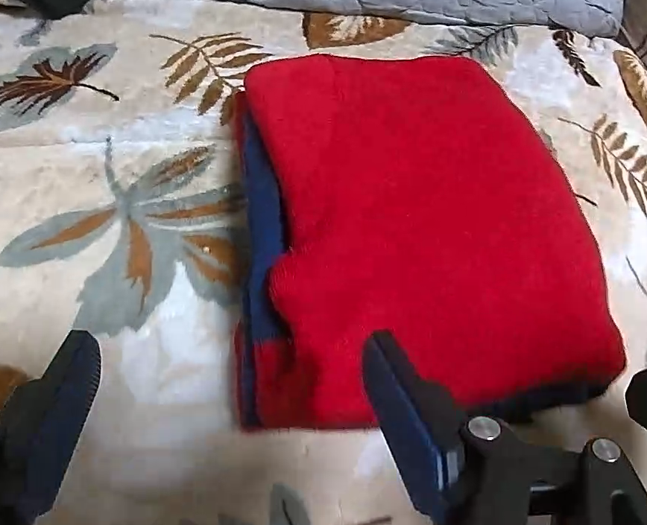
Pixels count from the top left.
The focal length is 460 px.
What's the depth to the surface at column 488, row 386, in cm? 18.1 cm
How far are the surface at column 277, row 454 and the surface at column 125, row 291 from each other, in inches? 4.3 in
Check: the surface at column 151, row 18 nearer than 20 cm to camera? no
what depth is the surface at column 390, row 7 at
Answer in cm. 41.2 cm
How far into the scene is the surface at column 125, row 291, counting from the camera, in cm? 21.3 cm
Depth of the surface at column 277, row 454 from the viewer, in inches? 7.1 in
